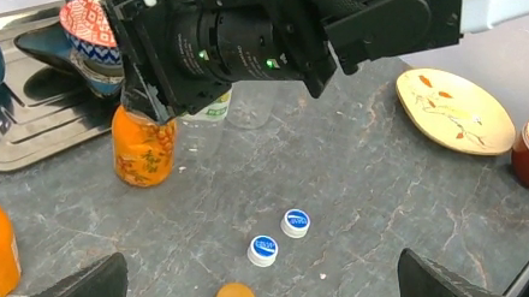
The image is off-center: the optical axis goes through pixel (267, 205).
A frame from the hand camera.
Give the position of the blue-and-white label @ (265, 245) in the camera frame (x right, y down, z forward), in inches.
Answer:
(-0.1, 1.7, 19.4)
